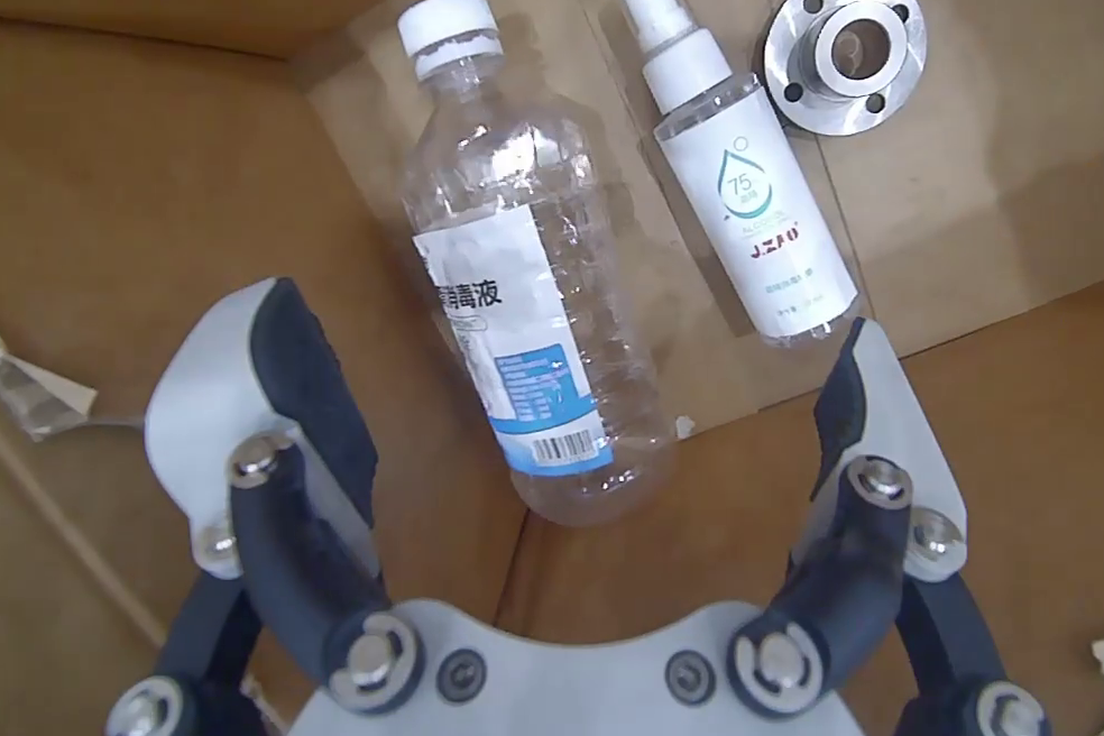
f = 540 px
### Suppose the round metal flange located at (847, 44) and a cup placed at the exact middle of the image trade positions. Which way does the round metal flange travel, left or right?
left

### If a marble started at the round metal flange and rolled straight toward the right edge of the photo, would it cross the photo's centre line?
no

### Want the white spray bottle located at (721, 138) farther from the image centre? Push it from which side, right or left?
left

